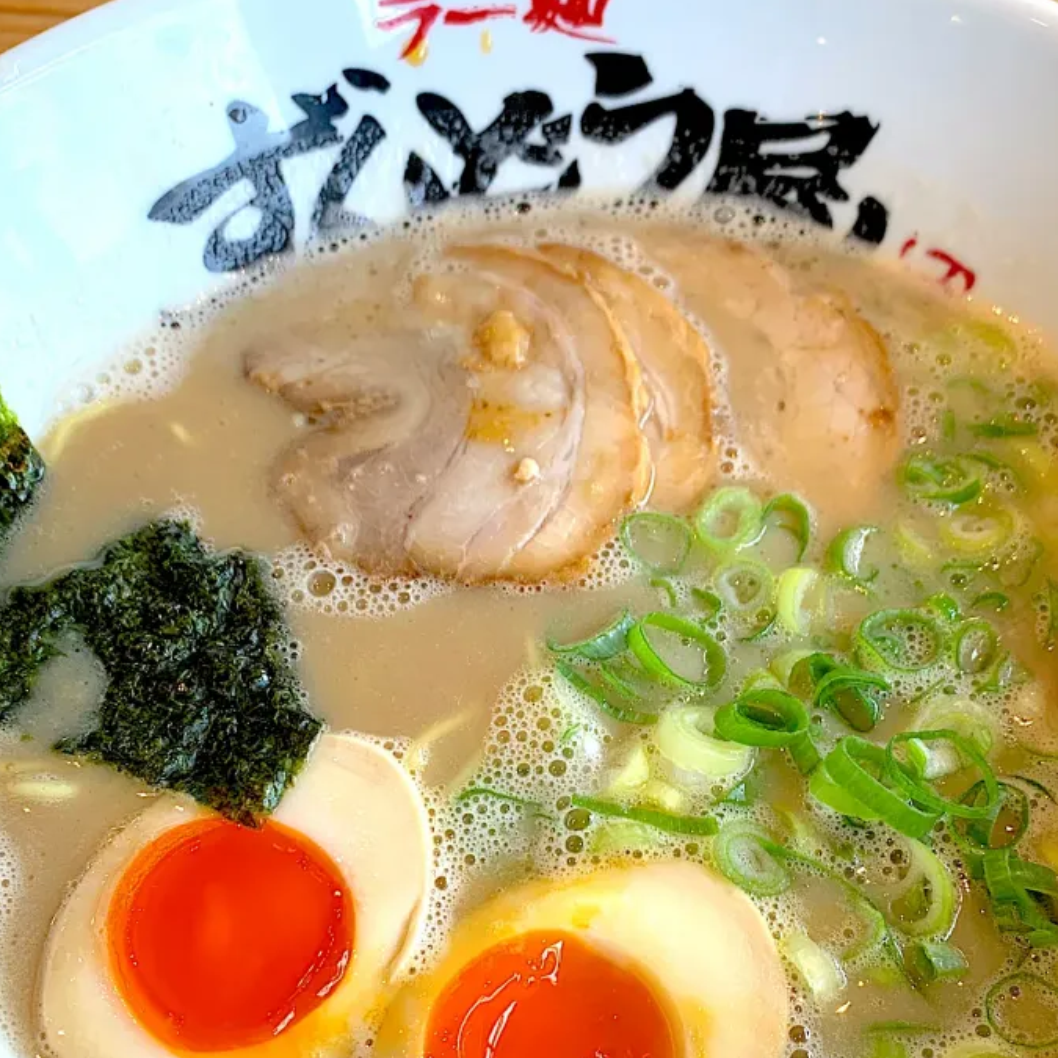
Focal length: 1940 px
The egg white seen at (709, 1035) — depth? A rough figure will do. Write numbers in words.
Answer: twenty-four centimetres
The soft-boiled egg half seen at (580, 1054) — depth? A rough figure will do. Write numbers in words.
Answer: twenty-four centimetres
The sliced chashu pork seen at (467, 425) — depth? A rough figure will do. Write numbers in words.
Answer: twenty-eight centimetres
